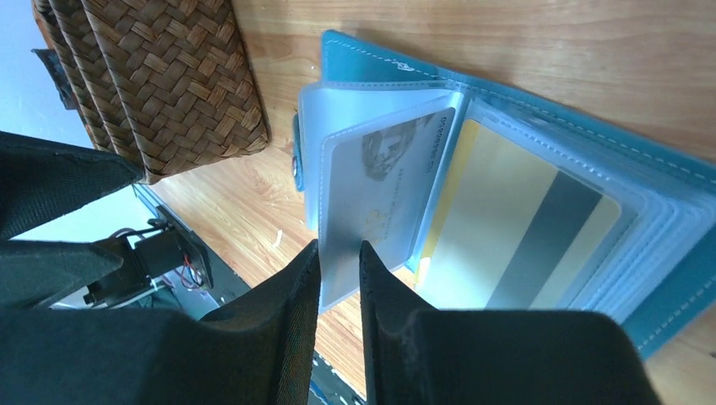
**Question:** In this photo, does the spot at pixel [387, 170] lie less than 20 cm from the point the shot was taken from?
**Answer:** yes

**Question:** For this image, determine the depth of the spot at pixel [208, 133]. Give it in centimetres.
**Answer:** The camera is 22.4 cm from the spot at pixel [208, 133].

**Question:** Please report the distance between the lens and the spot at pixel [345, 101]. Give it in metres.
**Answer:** About 0.133 m.

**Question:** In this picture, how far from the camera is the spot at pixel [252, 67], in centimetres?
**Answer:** The depth is 23.9 cm.

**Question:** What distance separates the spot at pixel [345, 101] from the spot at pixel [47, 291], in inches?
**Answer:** I get 4.5 in.

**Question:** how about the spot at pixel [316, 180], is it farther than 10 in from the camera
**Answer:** no

